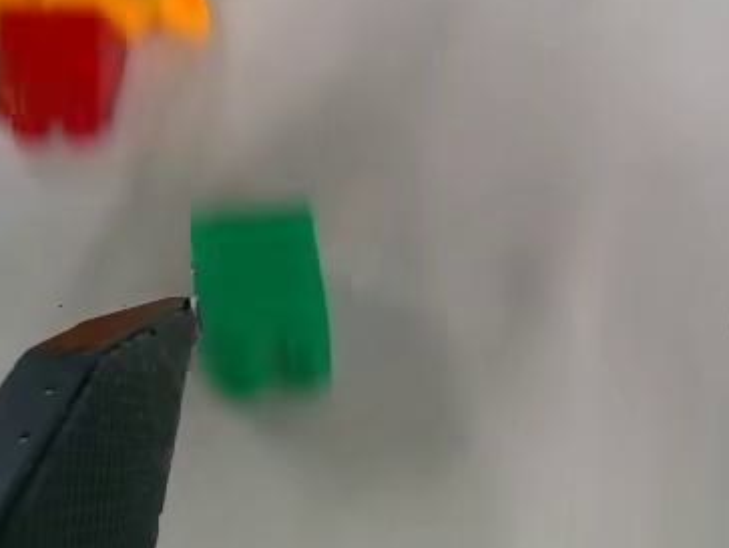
* **farther from lens, the point at (x=37, y=97) or the point at (x=256, y=288):** The point at (x=37, y=97).
* **measured depth of the point at (x=284, y=382):** 19.4 cm.
* **distance to the point at (x=515, y=364) minus distance to the point at (x=107, y=466):** 12.9 cm.
* **the point at (x=17, y=47) camera depth:** 24.3 cm.
* **camera range to the point at (x=67, y=9):** 24.8 cm.
